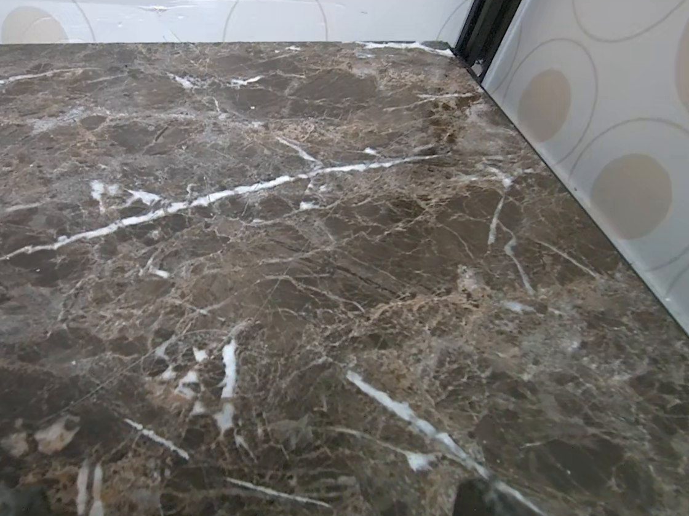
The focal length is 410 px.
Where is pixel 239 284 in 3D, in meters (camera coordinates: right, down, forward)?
(-0.054, 0.013, 0.205)

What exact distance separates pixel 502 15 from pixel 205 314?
0.408 meters

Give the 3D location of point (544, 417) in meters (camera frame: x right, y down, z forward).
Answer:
(0.083, 0.065, 0.201)

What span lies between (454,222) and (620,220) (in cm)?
16.5

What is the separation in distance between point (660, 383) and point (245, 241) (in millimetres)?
208

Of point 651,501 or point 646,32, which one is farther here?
point 646,32

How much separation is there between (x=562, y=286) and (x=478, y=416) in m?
0.097

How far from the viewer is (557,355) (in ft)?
0.733

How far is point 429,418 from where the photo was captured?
187 mm

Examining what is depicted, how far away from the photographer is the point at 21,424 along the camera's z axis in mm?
140

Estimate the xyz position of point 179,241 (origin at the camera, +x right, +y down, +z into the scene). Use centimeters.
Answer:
(-9.1, -0.9, 21.2)

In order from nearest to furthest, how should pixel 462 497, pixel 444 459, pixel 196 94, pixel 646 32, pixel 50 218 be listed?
pixel 462 497
pixel 444 459
pixel 50 218
pixel 196 94
pixel 646 32

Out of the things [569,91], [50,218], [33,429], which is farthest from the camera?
[569,91]

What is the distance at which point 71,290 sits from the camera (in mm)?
179

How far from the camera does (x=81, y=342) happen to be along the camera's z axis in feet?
0.542

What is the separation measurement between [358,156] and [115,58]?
21.4cm

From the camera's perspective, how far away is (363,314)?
21.2 cm

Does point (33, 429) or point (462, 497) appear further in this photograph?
point (33, 429)

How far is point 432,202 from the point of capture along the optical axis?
0.904ft

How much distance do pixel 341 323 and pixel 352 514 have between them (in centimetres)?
7.8

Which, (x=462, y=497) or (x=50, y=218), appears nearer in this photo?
(x=462, y=497)

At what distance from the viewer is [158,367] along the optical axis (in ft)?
0.552

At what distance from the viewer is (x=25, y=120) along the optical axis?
0.243 m
